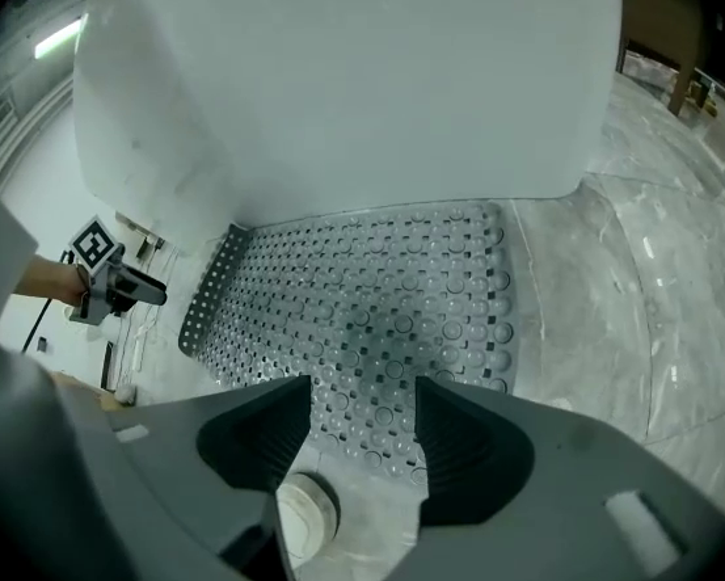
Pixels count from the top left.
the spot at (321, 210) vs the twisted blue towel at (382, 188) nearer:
Not in the image.
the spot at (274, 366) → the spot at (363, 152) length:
0.342m.
